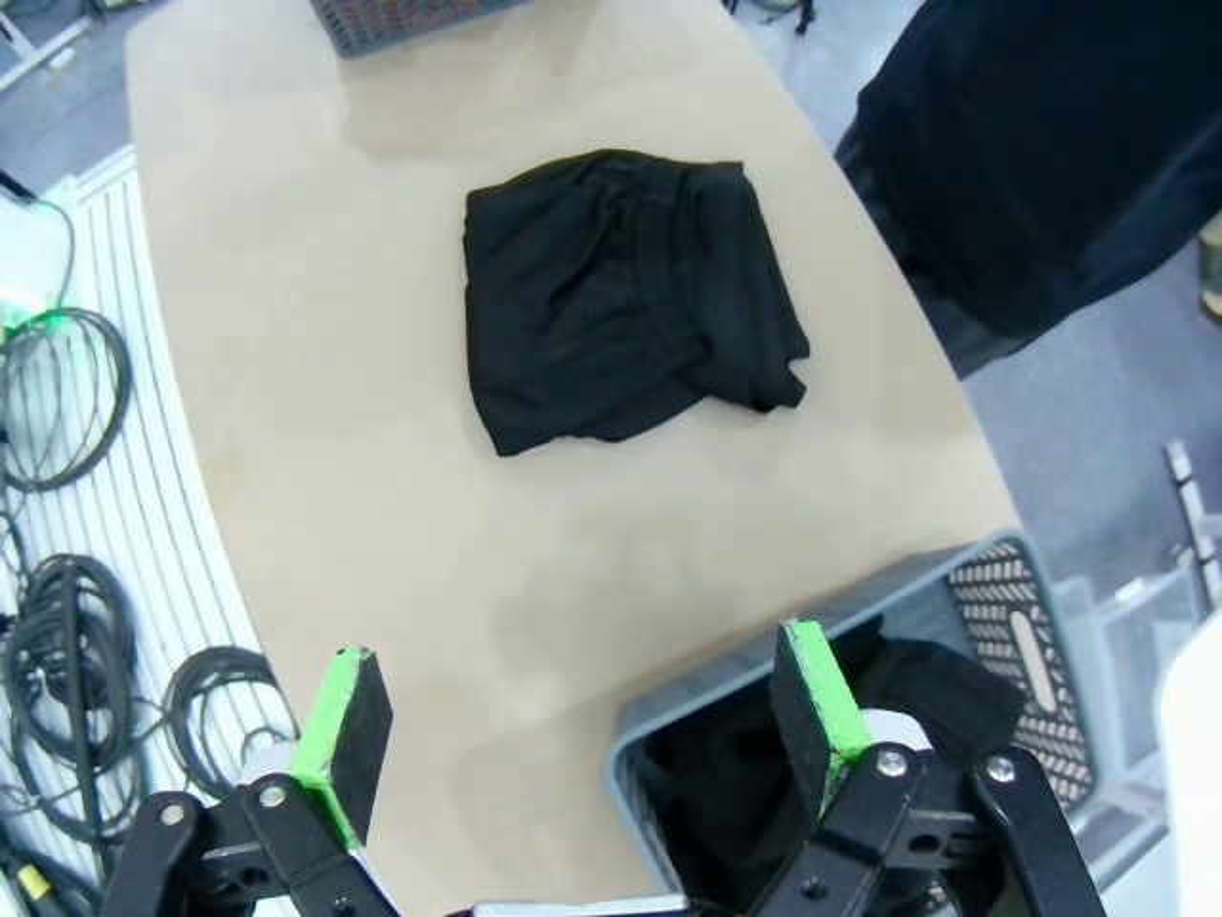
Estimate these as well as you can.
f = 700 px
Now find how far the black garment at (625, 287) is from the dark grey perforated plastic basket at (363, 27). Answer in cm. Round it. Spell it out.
thirty-six centimetres
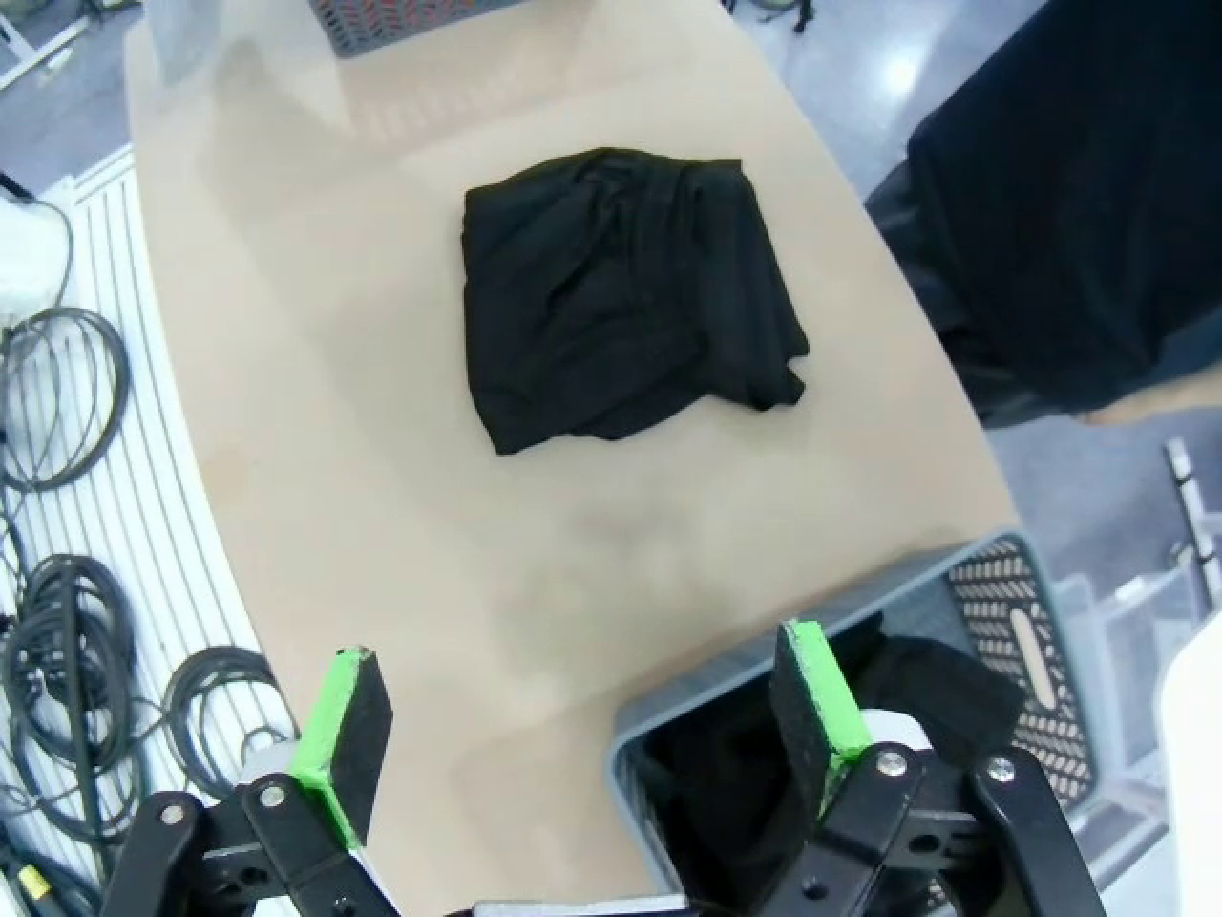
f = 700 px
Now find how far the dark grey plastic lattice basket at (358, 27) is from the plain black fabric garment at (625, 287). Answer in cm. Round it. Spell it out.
thirty-six centimetres
